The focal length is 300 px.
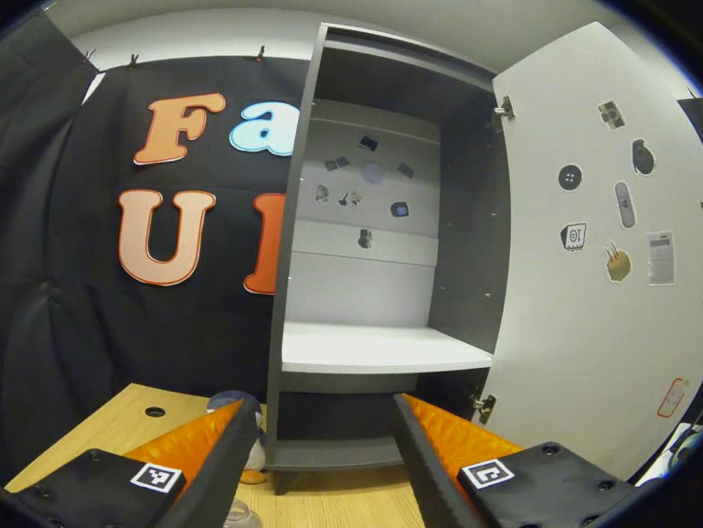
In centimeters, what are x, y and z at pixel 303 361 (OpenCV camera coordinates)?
(-6.0, 14.0, 35.1)

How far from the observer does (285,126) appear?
80.0 centimetres

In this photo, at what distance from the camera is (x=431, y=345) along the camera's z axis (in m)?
0.499

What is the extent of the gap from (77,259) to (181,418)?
61.9 cm

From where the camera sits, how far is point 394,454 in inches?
15.69

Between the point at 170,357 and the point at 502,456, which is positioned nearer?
the point at 502,456

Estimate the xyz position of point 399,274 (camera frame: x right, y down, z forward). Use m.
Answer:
(0.109, 0.026, 0.674)

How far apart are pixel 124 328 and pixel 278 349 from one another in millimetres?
675

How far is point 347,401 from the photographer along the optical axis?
60.0cm

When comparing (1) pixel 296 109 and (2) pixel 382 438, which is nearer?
(2) pixel 382 438

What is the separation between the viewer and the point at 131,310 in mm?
671

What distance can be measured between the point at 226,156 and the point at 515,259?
0.778 m

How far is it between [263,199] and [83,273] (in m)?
0.628

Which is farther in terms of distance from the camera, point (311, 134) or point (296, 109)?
point (296, 109)

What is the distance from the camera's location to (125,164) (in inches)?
26.24

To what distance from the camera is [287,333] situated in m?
0.501

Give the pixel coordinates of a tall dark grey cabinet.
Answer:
(293, 240)

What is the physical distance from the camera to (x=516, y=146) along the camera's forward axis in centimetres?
41.9

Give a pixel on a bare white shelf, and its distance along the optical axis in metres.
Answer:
(376,348), 0.457 metres
